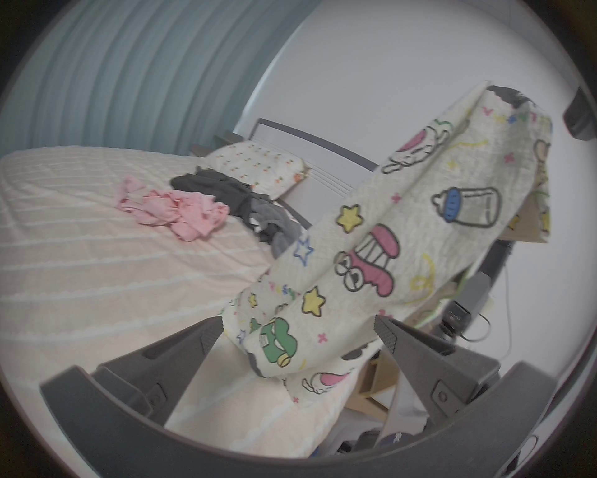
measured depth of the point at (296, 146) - 0.912 meters
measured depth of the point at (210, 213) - 0.396 meters
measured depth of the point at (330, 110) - 0.767 meters
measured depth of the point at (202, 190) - 0.475 meters
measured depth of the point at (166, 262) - 0.292 meters
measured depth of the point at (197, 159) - 0.939 meters
